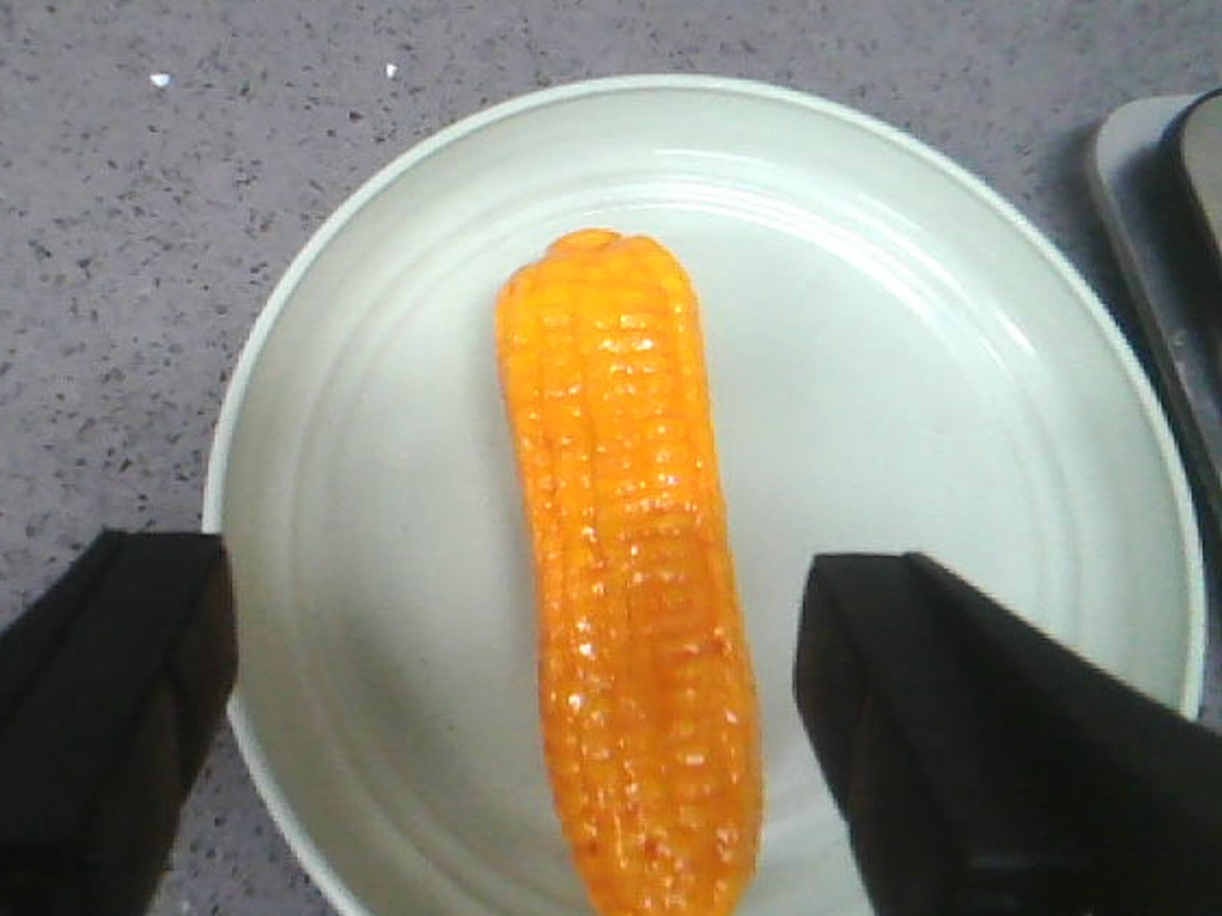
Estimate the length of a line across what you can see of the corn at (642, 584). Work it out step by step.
Real span: about 3.6 cm
Endpoints: (537, 597), (731, 574)
Span in pixels = sqrt((731 - 537)^2 + (597 - 574)^2) = 195 px
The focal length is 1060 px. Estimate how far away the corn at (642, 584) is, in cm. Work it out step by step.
Distance from the camera = focal length * real span / span in pixels = 1060 * 3.6 / 195 = 19.6 cm
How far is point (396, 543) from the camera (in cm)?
22.6
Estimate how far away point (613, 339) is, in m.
0.208
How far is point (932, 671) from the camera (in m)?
0.090
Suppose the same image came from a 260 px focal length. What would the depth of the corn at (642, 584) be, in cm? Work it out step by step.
Distance from the camera = focal length * real span / span in pixels = 260 * 3.6 / 195 = 4.8 cm
